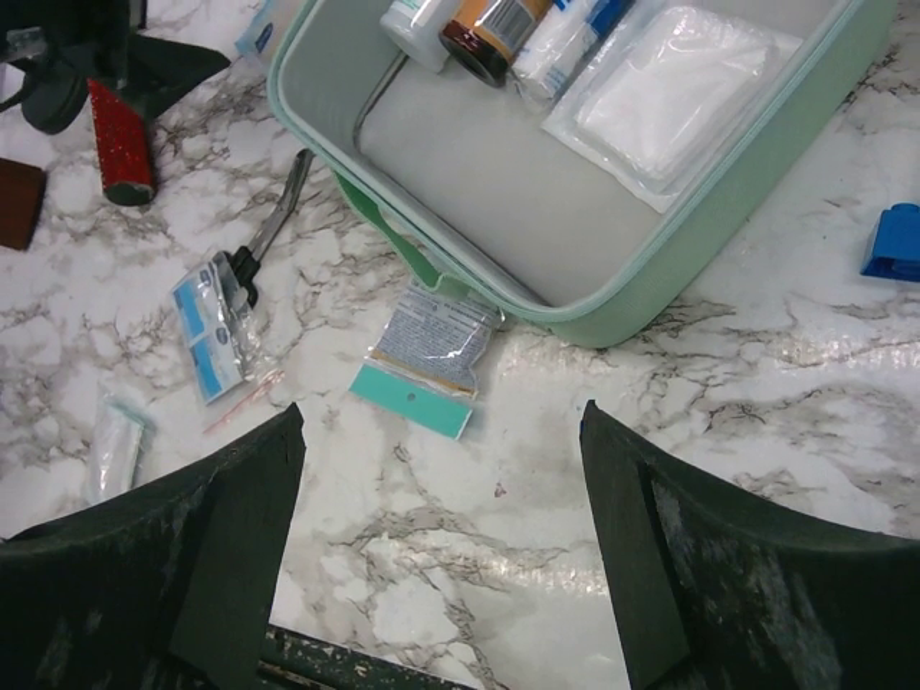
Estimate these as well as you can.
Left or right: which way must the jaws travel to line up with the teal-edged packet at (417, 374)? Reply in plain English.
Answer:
Relative to the gripper, the teal-edged packet at (417, 374) is on the left.
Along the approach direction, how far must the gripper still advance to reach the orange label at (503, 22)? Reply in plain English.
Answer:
The forward offset of the orange label at (503, 22) from the gripper's fingertips along the gripper's pointing direction is 25.1 cm.
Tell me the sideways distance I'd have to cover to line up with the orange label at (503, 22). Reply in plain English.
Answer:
The left/right displacement of the orange label at (503, 22) relative to the tool tip is 3.0 cm right.
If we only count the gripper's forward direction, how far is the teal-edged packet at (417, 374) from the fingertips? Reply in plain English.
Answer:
Depth-wise, along the approach, the teal-edged packet at (417, 374) lies in front of the fingers by 12.2 cm.
